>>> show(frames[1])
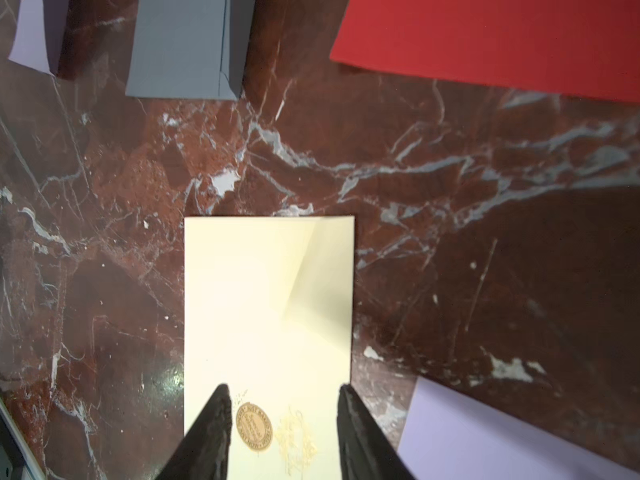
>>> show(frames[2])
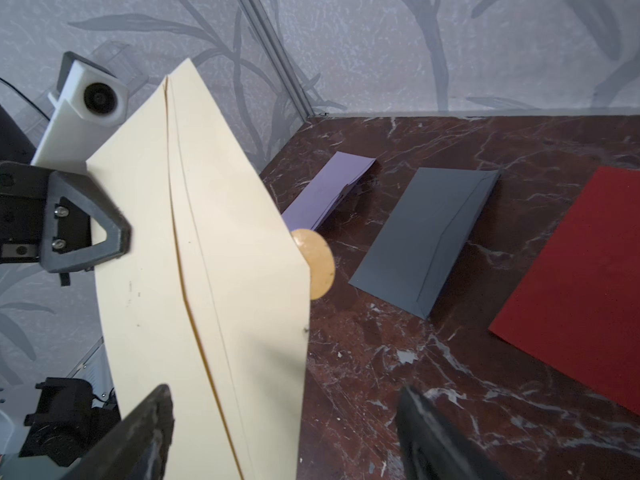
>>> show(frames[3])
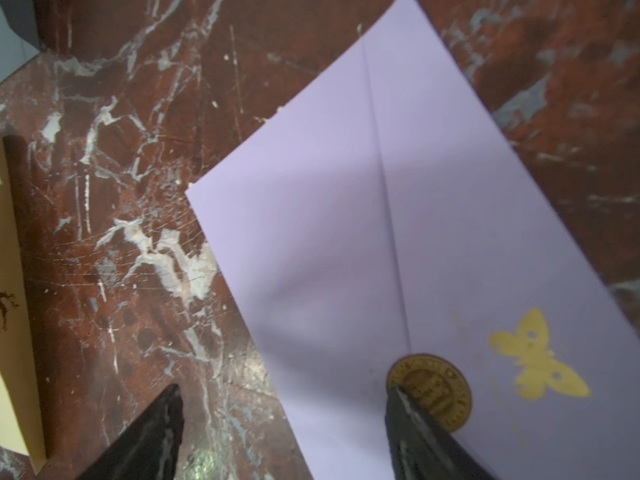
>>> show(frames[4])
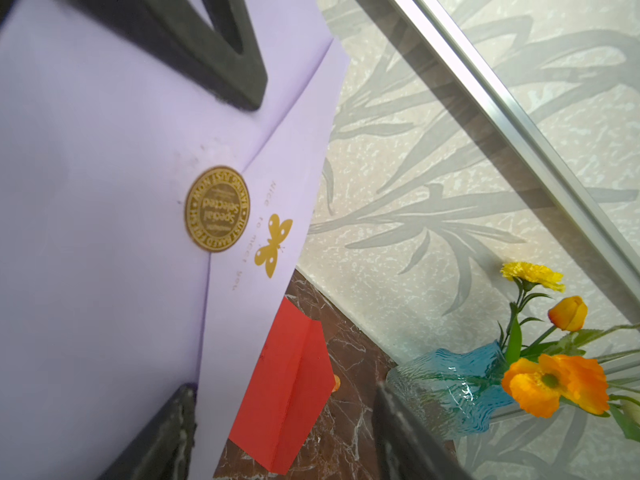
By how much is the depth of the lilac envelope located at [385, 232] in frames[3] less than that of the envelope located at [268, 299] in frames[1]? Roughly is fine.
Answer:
55 mm.
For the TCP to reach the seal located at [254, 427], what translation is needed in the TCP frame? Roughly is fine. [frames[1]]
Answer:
17 mm left, 70 mm down and 31 mm forward.
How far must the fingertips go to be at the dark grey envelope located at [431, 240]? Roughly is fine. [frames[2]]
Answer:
335 mm.
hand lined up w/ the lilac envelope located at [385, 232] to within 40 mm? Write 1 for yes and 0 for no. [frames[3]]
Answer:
0
